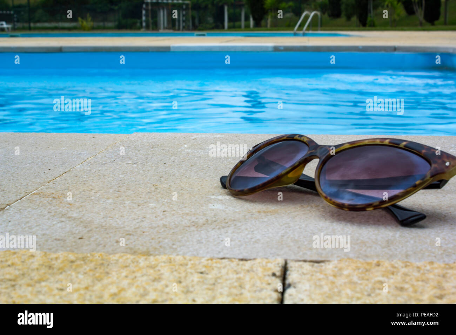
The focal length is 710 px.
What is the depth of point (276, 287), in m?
0.273
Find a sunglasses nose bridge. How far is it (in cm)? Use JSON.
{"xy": [319, 151], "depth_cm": 34.8}
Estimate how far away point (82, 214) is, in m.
0.341
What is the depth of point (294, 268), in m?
0.286
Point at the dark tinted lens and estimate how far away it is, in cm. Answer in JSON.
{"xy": [371, 174], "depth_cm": 33.2}
